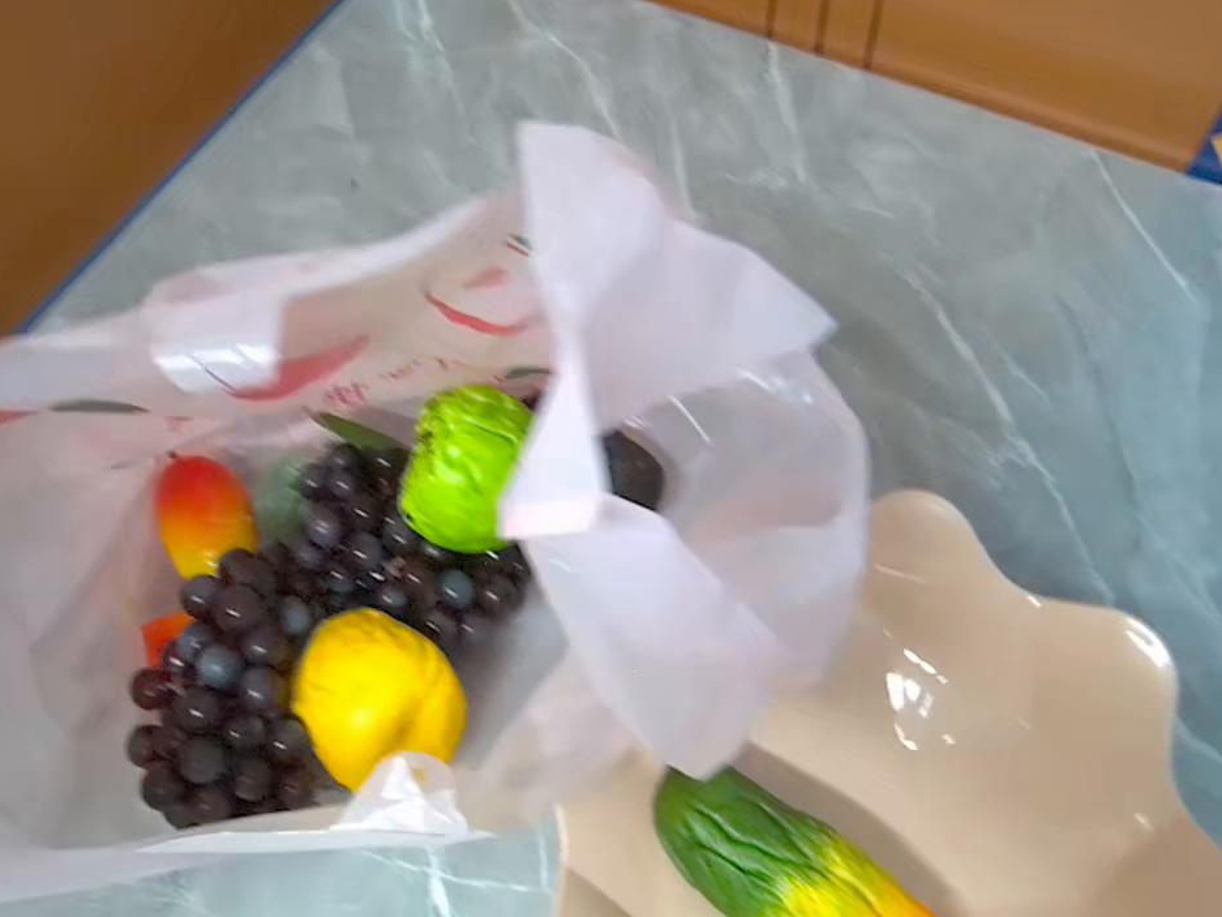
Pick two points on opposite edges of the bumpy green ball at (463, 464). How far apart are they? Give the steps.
Actual size ≈ 6.8 cm
Edge pixels: (448, 547), (478, 386)
Size in the image = √((478 - 448)² + (547 - 386)²) = 164 px
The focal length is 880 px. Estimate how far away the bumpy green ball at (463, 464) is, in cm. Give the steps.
Depth = focal length × actual size / size in the image = 880 × 6.8 / 164 = 36.5 cm
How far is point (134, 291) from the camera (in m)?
0.583
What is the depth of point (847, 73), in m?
0.569
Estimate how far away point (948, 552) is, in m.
0.377
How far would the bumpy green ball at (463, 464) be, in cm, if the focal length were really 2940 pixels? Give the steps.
Depth = focal length × actual size / size in the image = 2940 × 6.8 / 164 = 121.9 cm
